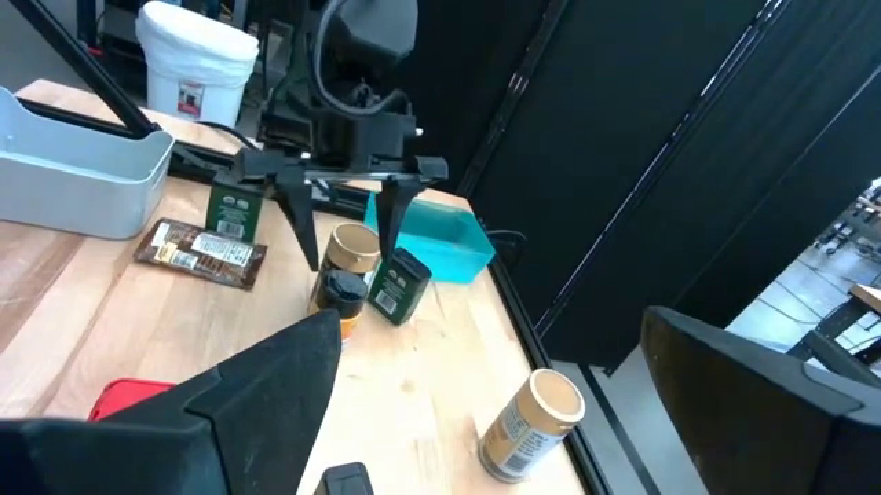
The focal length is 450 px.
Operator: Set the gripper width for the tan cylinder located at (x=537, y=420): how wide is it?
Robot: 2.1 inches
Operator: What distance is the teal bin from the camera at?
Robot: 29.5 inches
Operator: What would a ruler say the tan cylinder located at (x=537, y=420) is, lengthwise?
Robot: 4.8 inches
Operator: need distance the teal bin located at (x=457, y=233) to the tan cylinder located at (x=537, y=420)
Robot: 15.9 inches
